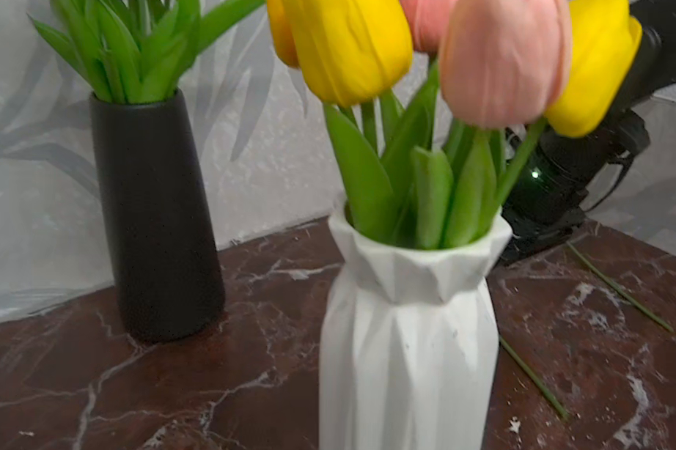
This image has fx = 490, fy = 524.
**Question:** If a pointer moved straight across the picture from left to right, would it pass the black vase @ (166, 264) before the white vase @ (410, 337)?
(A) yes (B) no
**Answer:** A

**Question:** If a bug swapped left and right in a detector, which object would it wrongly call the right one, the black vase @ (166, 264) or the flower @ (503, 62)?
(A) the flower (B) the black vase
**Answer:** B

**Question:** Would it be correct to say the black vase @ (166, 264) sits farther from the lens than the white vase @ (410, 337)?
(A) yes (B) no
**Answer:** A

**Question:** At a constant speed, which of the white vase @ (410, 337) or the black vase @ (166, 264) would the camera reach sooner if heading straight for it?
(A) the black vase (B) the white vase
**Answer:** B

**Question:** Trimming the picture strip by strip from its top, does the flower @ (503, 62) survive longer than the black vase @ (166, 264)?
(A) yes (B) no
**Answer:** B

